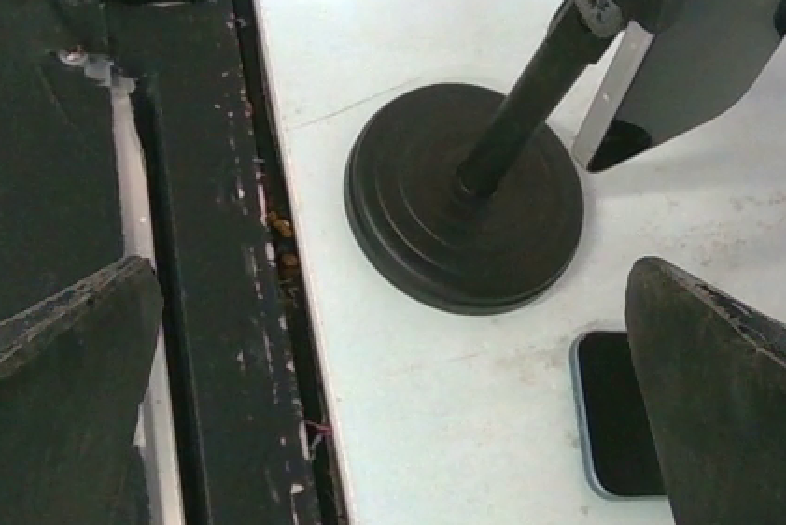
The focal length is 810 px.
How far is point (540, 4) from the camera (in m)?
0.445
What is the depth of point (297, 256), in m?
0.349
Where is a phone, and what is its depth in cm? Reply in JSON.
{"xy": [615, 421], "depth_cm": 33.9}
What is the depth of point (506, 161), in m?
0.333
